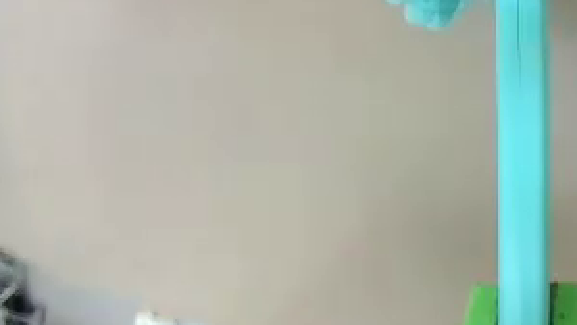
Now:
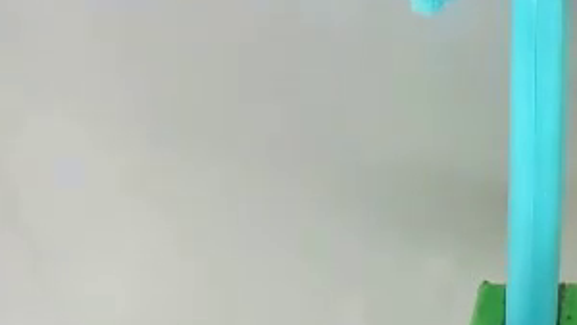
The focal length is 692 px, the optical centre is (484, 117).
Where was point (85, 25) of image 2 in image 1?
out of view
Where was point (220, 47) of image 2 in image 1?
out of view
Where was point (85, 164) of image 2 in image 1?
out of view
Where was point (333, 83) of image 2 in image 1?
out of view
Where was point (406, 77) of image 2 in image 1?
out of view
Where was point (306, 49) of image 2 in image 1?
out of view
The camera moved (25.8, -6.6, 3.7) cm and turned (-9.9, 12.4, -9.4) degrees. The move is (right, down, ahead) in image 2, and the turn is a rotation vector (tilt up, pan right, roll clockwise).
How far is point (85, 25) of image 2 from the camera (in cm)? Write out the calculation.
Same point in image 1: out of view, so can't triangulate
Depth by eye ≈ 25.8 cm
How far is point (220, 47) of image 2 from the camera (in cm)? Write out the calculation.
Same point in image 1: out of view, so can't triangulate
Depth by eye ≈ 25.4 cm
